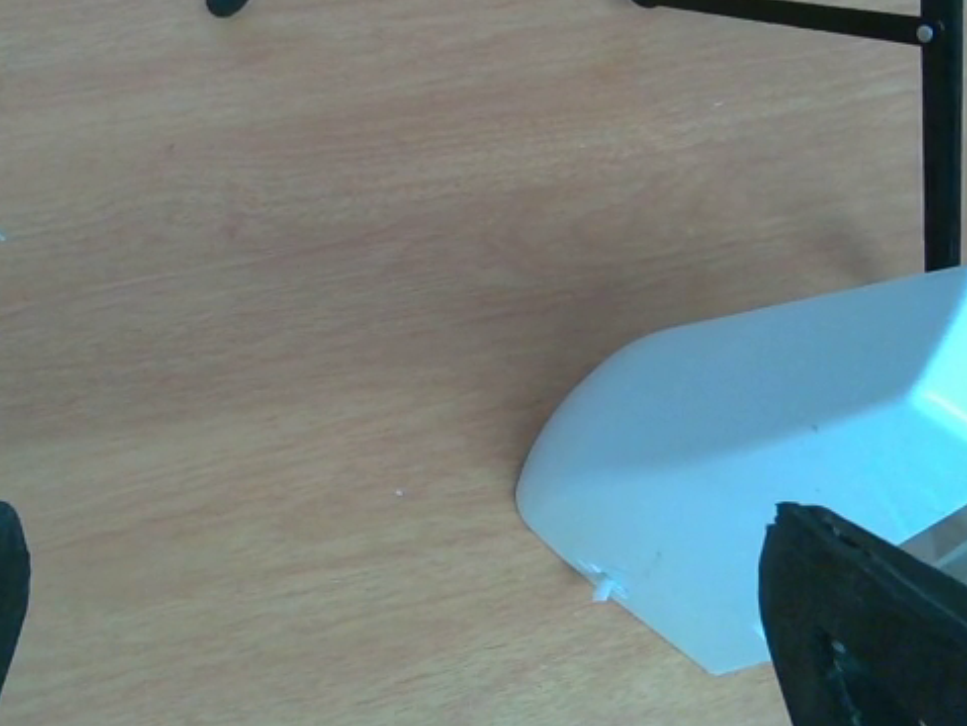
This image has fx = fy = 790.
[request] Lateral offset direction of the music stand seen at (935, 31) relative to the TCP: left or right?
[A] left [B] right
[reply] [B]
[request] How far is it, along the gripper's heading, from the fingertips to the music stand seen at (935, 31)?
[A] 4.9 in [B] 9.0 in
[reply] [B]
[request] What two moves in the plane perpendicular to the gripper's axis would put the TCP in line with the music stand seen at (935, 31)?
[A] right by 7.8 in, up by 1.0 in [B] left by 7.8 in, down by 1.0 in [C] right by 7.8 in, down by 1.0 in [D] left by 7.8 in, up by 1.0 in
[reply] [A]
